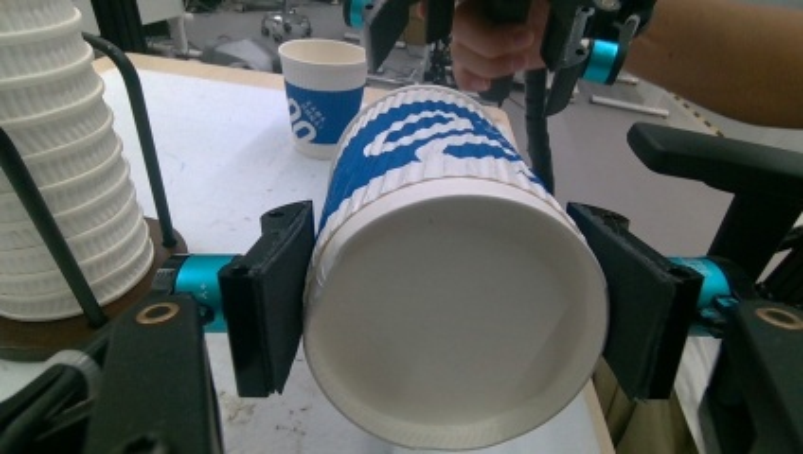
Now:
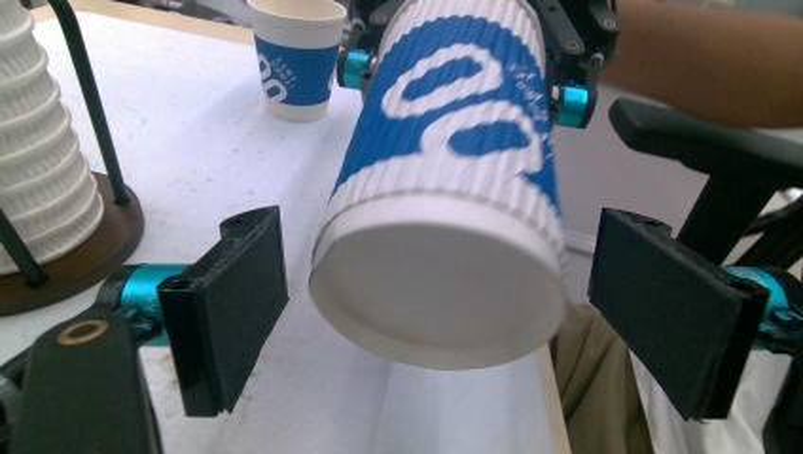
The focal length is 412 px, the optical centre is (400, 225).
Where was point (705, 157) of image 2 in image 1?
[728, 176]
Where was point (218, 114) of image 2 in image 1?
[251, 156]
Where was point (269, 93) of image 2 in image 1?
[299, 134]
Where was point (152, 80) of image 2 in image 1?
[187, 127]
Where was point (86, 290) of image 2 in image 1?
hidden
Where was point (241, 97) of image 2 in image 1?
[271, 138]
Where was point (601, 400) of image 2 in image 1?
[645, 427]
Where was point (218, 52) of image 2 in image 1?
[246, 97]
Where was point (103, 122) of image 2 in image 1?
[156, 170]
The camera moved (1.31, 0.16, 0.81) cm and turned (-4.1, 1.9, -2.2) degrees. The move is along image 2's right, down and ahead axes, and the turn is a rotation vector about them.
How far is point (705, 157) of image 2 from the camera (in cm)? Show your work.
In image 1: (728, 176)
Lens distortion: small
With the camera's turn undone = (728, 176) rotated by (4.1, -1.9, 2.2) degrees = (711, 160)
Disparity in x = 711 - 705 = 6 px, too small to triangulate
Depth ≈ 36.3 cm
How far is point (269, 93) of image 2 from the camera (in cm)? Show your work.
In image 1: (299, 134)
Lens distortion: small
With the camera's turn undone = (299, 134) rotated by (4.1, -1.9, 2.2) degrees = (287, 97)
Disparity in x = 287 - 269 = 18 px
Pixels from centre = 287 - 400 = -113 px
Depth = (focal length · move right - pixels from centre · move ahead) / disparity = (412 · 1.31 - (-113) · 0.81) / 18 = (539.72 - (-91.53)) / 18 = 631.25 / 18 = 35.1 cm
